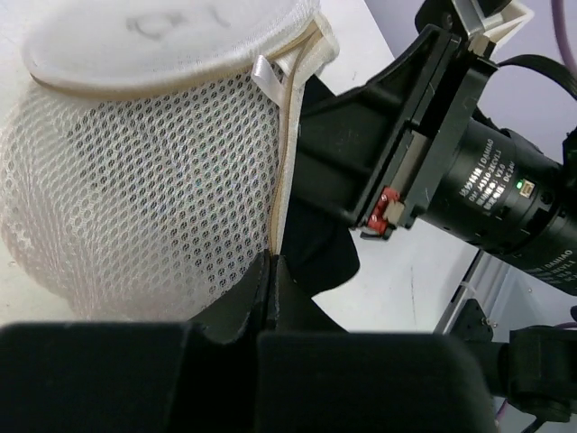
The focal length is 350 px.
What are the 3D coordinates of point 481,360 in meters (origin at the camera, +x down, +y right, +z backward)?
(0.167, 0.230, -0.413)

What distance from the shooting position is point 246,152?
17.5 centimetres

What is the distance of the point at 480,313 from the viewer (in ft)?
1.67

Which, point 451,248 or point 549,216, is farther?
point 451,248

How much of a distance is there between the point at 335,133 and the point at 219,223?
71 mm

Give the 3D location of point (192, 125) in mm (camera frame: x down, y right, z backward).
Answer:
(-49, -50, -184)

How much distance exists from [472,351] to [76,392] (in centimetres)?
48.8

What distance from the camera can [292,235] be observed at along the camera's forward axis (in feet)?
0.58

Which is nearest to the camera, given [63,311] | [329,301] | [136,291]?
[136,291]

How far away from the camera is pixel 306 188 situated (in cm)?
16.9

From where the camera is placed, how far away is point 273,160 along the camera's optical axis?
0.562ft

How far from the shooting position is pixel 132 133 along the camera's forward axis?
19.0cm

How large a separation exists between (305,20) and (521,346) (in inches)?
15.92

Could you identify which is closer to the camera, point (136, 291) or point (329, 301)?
point (136, 291)

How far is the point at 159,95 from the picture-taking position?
191mm

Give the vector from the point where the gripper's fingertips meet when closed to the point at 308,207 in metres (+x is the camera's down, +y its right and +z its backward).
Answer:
(-0.023, 0.016, -0.023)

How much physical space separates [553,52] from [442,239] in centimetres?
28.5

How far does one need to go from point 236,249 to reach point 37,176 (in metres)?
0.13

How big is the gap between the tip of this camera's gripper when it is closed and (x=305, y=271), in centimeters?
3.7

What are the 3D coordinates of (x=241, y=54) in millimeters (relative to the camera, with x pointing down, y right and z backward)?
(-81, -23, -173)

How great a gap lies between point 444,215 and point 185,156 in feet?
0.44

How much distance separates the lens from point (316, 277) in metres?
0.18

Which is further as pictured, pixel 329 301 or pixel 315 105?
pixel 329 301

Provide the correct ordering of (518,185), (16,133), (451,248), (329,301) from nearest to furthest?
(518,185) → (16,133) → (329,301) → (451,248)

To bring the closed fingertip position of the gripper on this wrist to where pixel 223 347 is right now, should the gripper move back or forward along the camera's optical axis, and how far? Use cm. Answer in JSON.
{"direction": "back", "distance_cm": 10.6}

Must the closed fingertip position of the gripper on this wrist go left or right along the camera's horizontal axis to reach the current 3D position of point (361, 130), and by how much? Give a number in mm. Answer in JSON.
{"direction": "right", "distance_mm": 41}

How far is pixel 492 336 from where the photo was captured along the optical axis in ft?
1.69
